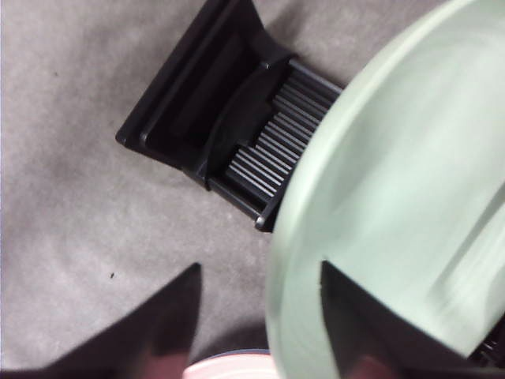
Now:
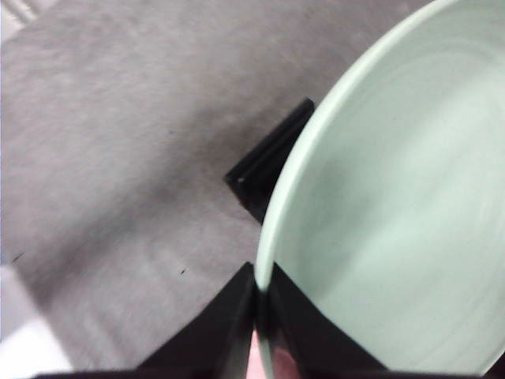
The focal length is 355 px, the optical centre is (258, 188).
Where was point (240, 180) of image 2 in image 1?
[143, 137]
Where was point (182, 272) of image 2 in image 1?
[112, 275]
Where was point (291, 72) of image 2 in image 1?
out of view
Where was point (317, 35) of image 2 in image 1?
out of view
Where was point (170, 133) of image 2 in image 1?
[53, 75]
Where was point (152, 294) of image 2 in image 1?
[78, 312]
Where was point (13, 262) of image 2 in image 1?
out of view
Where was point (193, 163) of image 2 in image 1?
[95, 114]
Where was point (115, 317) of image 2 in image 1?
[39, 349]
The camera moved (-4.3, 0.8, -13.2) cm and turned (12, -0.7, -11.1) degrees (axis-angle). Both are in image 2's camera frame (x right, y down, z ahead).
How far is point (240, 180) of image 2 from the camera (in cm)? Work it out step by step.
In image 1: (143, 137)
Lens distortion: small
Without the rotation = (143, 137) rotated by (-12, 0.7, 11.1) degrees = (154, 191)
Parallax in x = 154 - 240 = -86 px
Pixels from centre = 154 - 258 = -104 px
Depth = (focal length × move right - pixels from centre × move ahead) / parallax = (355 × (-4.3) - (-104) × (-13.2)) / (-86) = (-1526.5 - 1372.8) / (-86) = -2899.3 / (-86) = 33.7 cm
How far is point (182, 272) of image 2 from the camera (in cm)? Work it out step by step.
In image 1: (112, 275)
Lens distortion: small
Without the rotation = (112, 275) rotated by (-12, 0.7, 11.1) degrees = (85, 326)
Parallax in x = 85 - 182 = -97 px
Pixels from centre = 85 - 258 = -173 px
Depth = (focal length × move right - pixels from centre × move ahead) / parallax = (355 × (-4.3) - (-173) × (-13.2)) / (-97) = (-1526.5 - 2283.6) / (-97) = -3810.1 / (-97) = 39.3 cm
